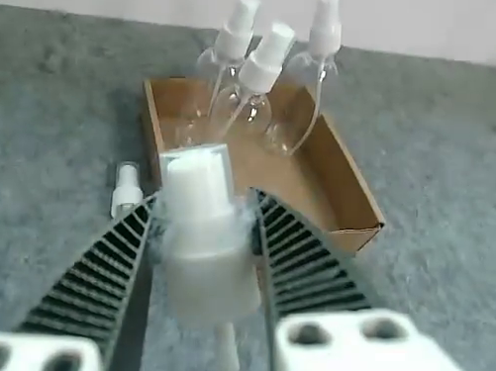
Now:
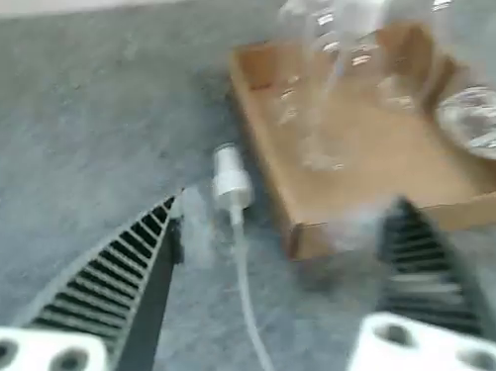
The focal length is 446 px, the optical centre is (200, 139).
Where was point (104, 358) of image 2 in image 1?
on the gripper
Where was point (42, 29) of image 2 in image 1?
out of view
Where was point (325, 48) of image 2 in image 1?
[229, 97]
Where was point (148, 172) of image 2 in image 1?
[53, 176]
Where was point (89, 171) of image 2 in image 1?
out of view
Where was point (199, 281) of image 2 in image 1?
hidden
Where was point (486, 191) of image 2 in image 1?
[332, 231]
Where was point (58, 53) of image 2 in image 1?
out of view
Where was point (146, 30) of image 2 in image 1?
[71, 40]
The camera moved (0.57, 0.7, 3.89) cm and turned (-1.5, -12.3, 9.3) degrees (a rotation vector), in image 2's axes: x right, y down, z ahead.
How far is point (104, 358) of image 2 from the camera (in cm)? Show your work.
Match in image 1: it moves with the camera, so can't triangulate
Estimated depth ≈ 7.5 cm
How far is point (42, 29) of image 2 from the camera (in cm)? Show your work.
Match in image 1: out of view, so can't triangulate
Estimated depth ≈ 42.2 cm
